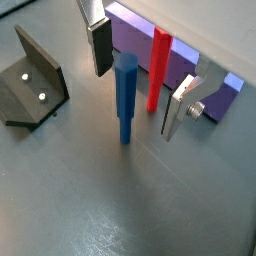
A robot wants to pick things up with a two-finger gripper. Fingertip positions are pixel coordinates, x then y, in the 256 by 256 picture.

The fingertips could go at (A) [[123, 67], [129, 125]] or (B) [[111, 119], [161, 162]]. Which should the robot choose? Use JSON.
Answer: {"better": "A", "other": "misses"}

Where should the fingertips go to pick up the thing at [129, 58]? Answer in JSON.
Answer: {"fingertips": [[105, 93], [145, 94]]}

